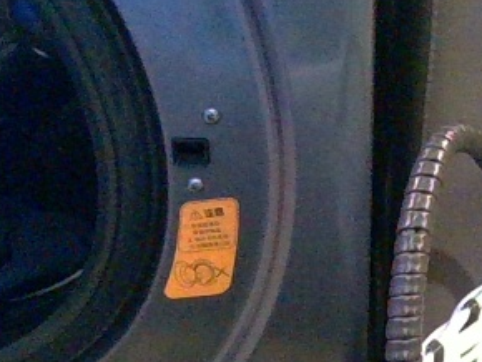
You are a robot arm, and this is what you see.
> Do you know how wide the orange-yellow sticker near (203,248) is, in centimetres?
3
> Let me check the distance from the dark handle near (419,248) to the machine near (295,32). Give it in centimetres.
14
> Please tell me whether the machine near (295,32) or the dark handle near (419,248) is farther from the camera.
machine
